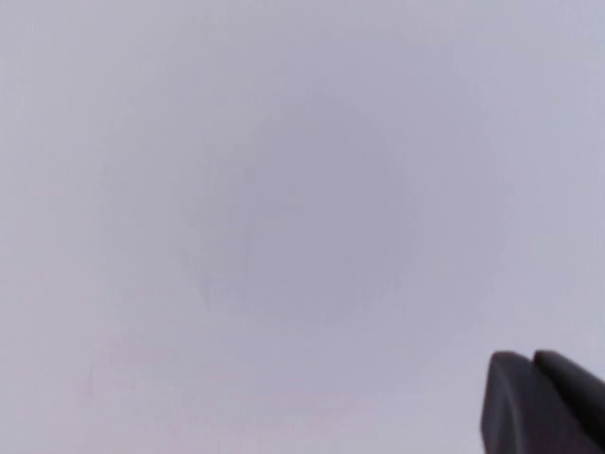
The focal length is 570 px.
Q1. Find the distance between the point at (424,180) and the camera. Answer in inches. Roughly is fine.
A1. 19

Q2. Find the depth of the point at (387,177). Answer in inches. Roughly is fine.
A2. 19

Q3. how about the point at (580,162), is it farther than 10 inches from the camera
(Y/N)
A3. Y.

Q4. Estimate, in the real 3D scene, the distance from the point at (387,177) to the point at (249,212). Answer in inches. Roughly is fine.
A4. 5

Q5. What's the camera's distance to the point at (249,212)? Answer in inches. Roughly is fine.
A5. 20

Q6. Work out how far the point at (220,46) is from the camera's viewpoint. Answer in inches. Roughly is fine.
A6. 19

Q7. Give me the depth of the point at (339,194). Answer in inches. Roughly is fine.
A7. 19

